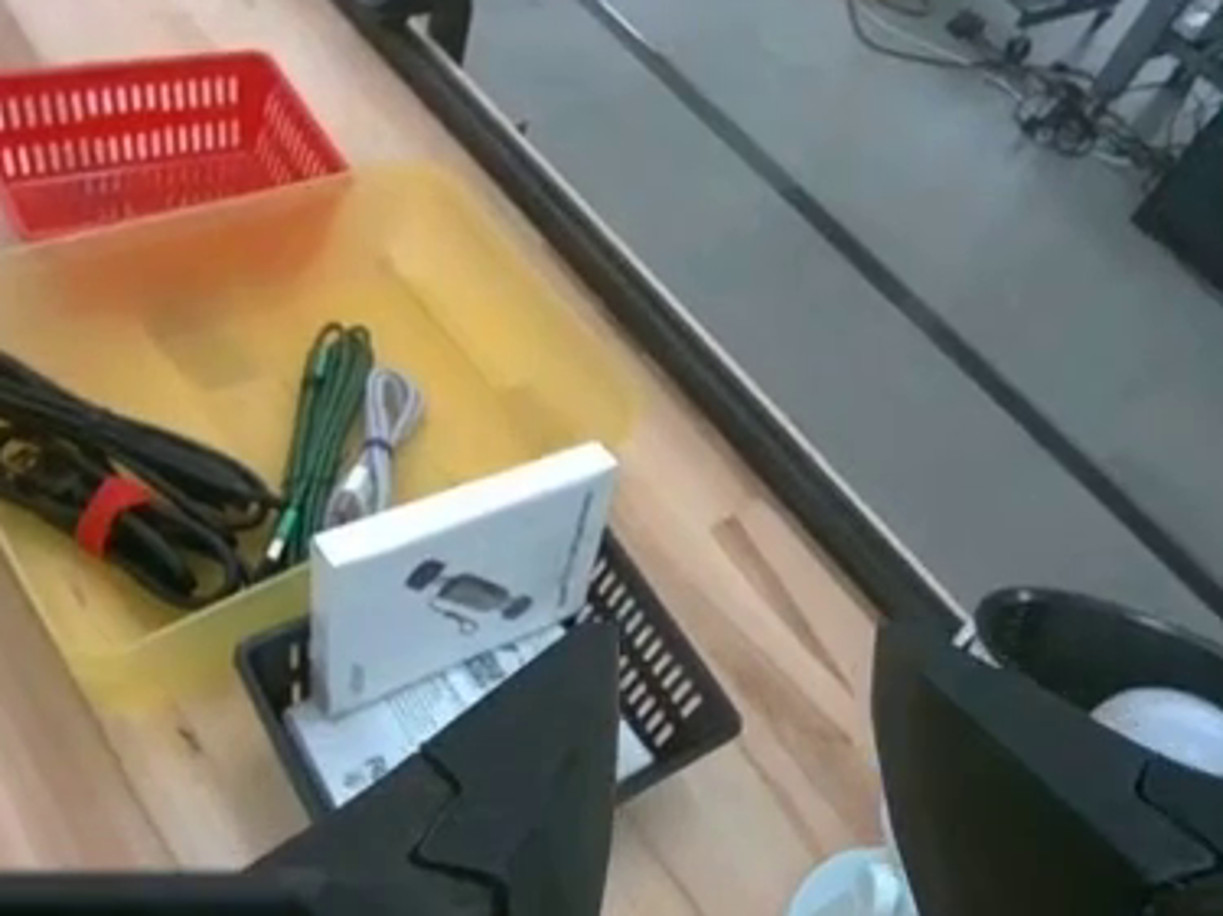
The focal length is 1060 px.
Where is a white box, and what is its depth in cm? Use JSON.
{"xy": [445, 575], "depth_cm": 37.6}
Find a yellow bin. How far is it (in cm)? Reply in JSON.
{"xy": [171, 308], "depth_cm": 49.3}
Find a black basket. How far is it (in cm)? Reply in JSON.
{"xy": [679, 712], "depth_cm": 42.6}
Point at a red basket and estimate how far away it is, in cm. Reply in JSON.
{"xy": [119, 141], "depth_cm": 54.0}
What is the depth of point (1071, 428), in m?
2.14
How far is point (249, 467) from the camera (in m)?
0.44
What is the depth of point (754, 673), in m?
0.49
